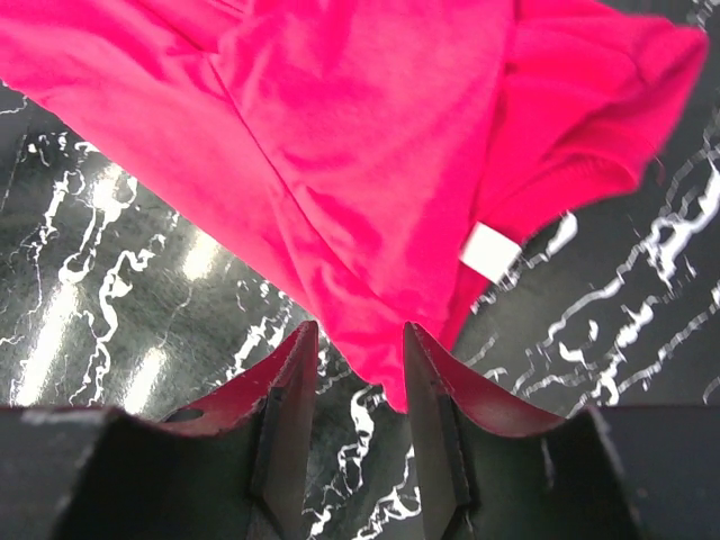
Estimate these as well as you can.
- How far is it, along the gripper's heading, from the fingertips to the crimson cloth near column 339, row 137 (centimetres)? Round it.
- 15 centimetres
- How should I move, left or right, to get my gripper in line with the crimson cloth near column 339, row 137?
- left
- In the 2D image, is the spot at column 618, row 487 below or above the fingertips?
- below
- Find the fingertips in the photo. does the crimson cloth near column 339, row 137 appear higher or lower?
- higher
